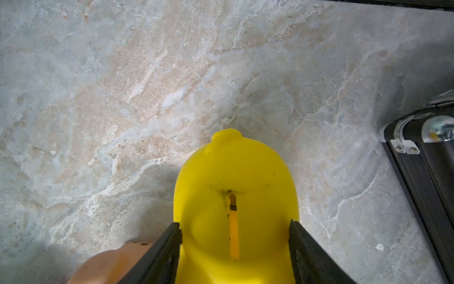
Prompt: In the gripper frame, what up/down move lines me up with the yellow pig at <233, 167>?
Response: 1.4 inches up

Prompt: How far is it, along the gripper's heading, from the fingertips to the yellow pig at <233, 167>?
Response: 0.5 inches

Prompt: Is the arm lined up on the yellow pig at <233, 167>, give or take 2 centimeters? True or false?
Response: false

